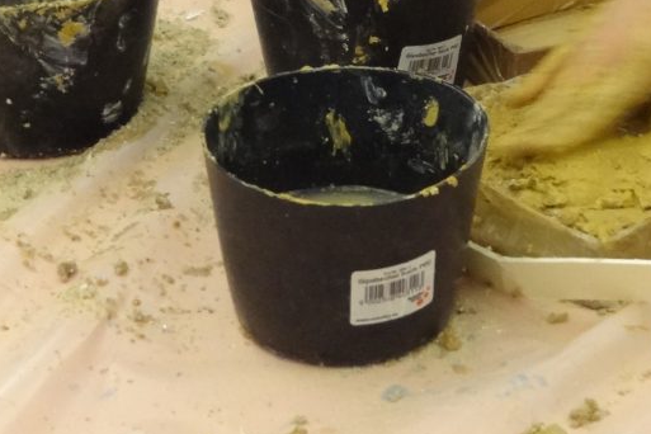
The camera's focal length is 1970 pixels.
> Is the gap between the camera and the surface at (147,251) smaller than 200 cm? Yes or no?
Yes.
